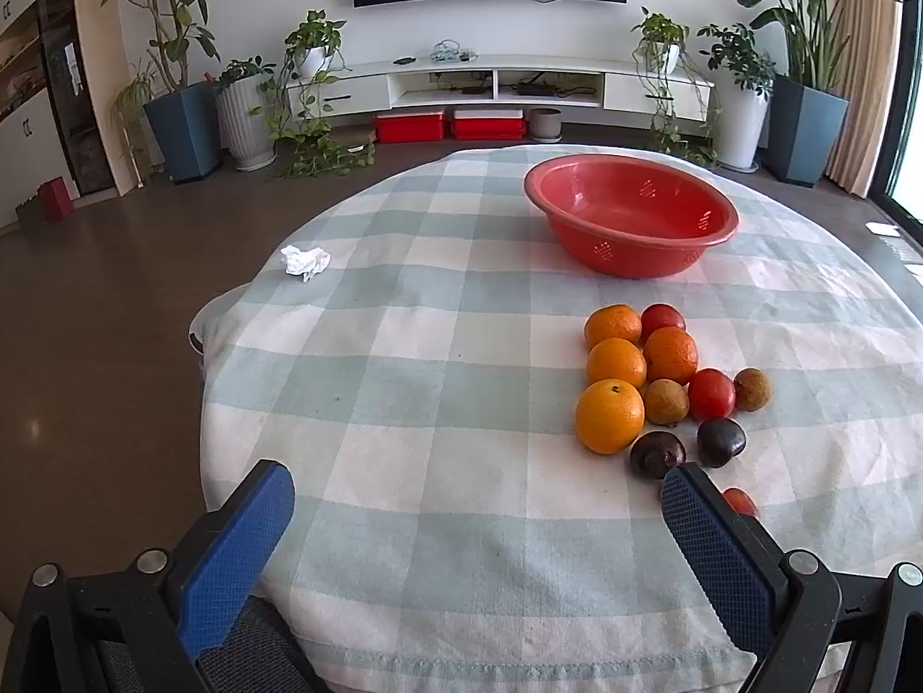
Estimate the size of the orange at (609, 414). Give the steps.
Real span: about 4.0 cm
Edge pixels: (609, 379), (609, 454)
Span in the image = 454 - 379 = 75 px
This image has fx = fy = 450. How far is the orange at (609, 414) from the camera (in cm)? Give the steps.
Depth = focal length * real span / span in the image = 450 * 4.0 / 75 = 24.0 cm
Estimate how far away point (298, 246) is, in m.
0.424
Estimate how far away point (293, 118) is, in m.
1.894
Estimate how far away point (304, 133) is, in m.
1.914
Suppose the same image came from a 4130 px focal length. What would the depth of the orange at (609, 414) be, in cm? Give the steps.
Depth = focal length * real span / span in the image = 4130 * 4.0 / 75 = 220.3 cm
